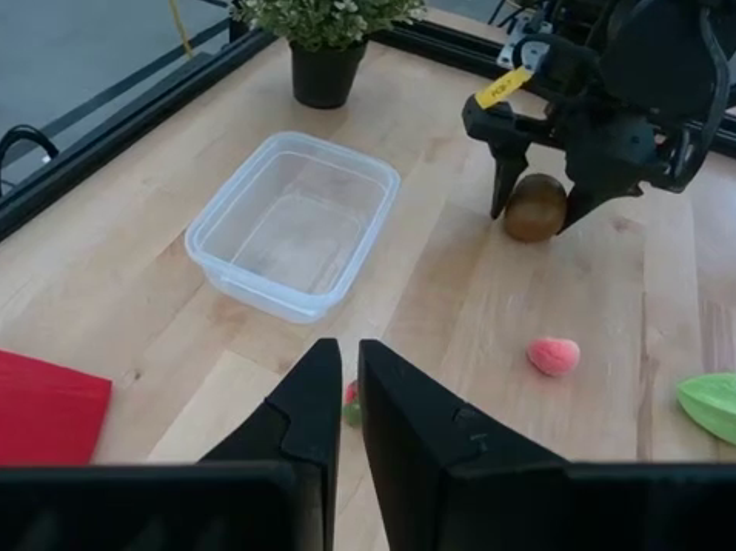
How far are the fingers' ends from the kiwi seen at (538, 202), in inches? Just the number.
15.1
